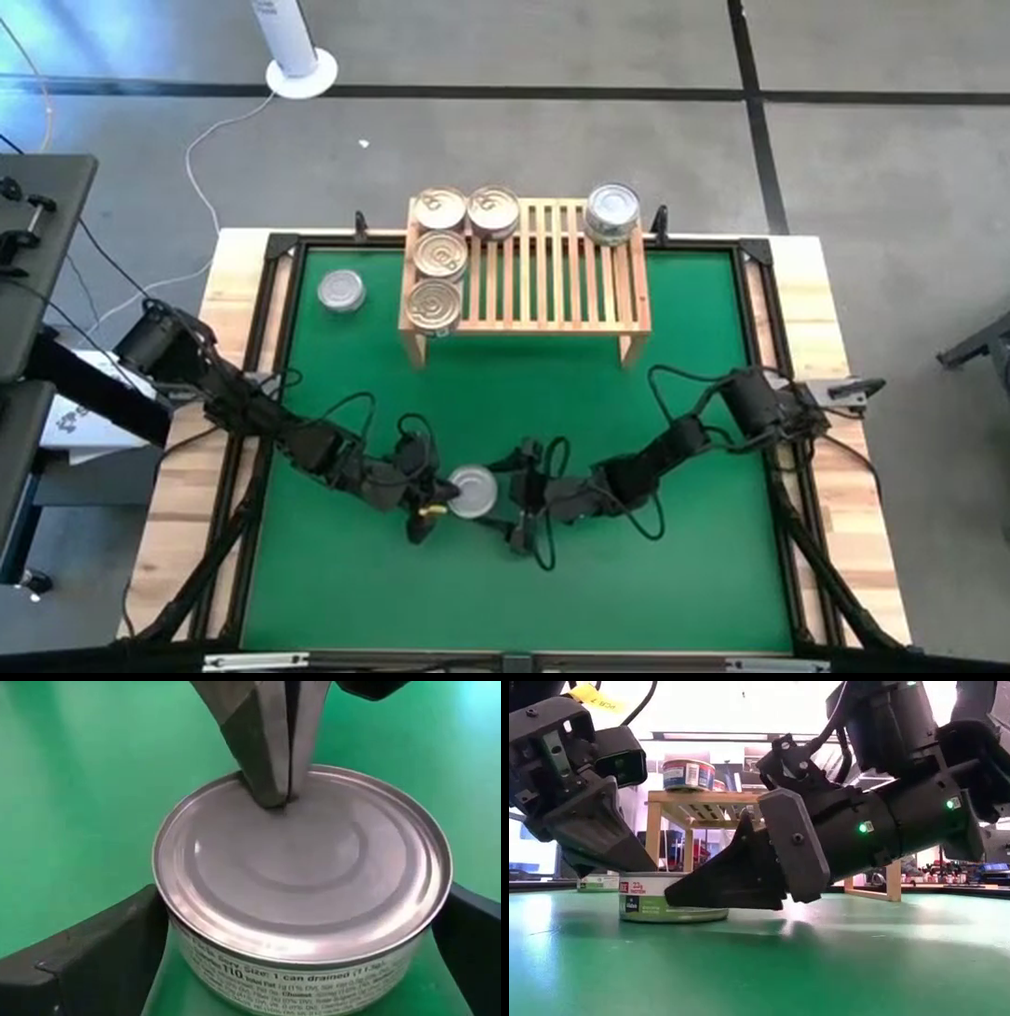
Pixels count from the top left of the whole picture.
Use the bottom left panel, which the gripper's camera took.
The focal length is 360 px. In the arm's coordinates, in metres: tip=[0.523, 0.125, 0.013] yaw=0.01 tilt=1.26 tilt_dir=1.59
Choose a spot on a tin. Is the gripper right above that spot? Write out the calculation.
Tin: pixel (307, 867)
Going straight down, the gripper lands at: (301, 898)
Error right in the picture ≈ 0.001 m
Error up in the picture ≈ -0.001 m
Picture right, in the arm's axes = (cos(yaw), sin(yaw)) = (cos(0.01), sin(0.01)) = (1.000, 0.010)
Picture up, in the arm's axes = (-sin(yaw), cos(yaw)) = (-0.010, 1.000)
Move = error right × picture right + error up × picture up = 0.001 × (1.000, 0.010) + (-0.001) × (-0.010, 1.000) = (0.001, -0.001) m
Target = tip + move = (0.523, 0.125) + (0.001, -0.001) = (0.524, 0.124) m
Distance to move = √(0.001² + (-0.001)²) = 0.001 m
Lined up (within 0.02 m)? 0.001 < 0.02, so yes
